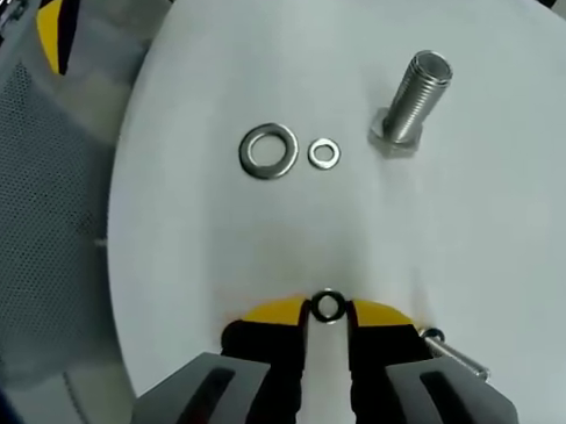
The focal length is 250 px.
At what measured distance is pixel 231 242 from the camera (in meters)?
0.14

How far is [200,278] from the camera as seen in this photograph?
137 mm

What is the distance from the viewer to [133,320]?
139mm

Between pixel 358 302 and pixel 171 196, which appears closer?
pixel 358 302

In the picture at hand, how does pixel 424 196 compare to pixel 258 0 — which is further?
pixel 258 0

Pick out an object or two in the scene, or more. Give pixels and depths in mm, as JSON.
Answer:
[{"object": "small washer", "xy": [330, 307], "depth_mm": 123}, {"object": "large bolt", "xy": [413, 102], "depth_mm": 89}, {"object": "smooth white table", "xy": [494, 237], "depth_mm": 114}, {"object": "broader large washer", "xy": [270, 151], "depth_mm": 145}]

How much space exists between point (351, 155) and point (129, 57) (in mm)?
240

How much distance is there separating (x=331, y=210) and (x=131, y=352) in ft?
0.58

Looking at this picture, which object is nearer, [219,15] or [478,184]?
[478,184]

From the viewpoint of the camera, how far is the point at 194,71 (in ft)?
0.56

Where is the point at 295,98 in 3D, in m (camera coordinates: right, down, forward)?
(0.007, -0.075, 0.150)

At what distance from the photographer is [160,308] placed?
0.14m

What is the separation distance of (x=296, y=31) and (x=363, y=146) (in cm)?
12.0

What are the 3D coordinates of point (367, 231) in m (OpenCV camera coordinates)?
(0.046, 0.011, 0.128)

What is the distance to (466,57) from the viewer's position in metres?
0.14

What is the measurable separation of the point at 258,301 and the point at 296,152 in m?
0.09

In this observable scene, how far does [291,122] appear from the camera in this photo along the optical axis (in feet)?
0.48

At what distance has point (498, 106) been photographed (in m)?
0.13
